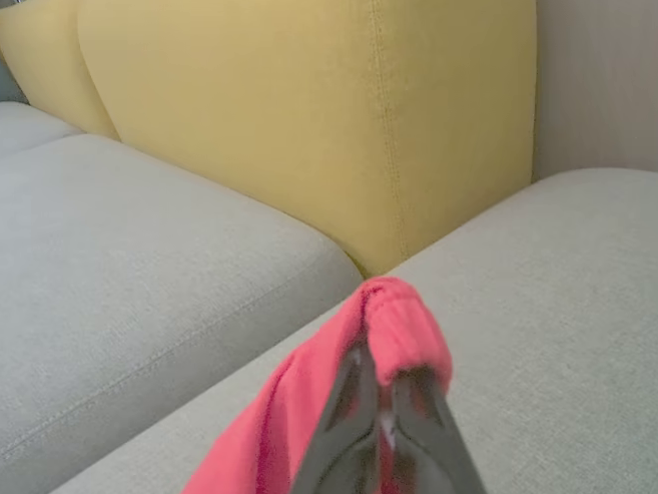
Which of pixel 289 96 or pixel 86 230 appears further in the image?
pixel 86 230

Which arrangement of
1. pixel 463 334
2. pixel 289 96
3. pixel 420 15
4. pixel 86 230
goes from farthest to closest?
pixel 86 230, pixel 289 96, pixel 420 15, pixel 463 334

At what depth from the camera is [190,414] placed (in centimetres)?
37.8

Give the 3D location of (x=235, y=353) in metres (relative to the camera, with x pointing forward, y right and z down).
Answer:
(0.544, -0.102, 0.118)

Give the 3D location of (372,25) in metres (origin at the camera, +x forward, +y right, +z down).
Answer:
(0.529, 0.046, -0.225)

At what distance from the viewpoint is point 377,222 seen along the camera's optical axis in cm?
64.3

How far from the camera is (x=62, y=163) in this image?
3.661 feet

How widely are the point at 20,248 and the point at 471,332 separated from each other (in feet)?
2.154

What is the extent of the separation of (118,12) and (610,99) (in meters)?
0.924

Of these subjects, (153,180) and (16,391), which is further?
(153,180)

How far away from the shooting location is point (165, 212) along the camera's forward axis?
760 mm

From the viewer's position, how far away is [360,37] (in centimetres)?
53.7

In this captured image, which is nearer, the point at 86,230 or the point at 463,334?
the point at 463,334

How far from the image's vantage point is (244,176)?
860mm

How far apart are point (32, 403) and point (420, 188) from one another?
0.470 meters

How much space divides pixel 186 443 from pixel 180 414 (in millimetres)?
43

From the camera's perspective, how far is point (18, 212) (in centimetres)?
86.5

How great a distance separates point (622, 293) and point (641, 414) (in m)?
0.127

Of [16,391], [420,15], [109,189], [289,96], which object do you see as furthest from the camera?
[109,189]

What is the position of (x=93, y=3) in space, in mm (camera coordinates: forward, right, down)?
(1200, -516, -534)

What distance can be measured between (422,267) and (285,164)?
1.051 feet

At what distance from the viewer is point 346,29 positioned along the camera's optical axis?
21.34 inches

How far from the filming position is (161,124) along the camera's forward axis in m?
1.090
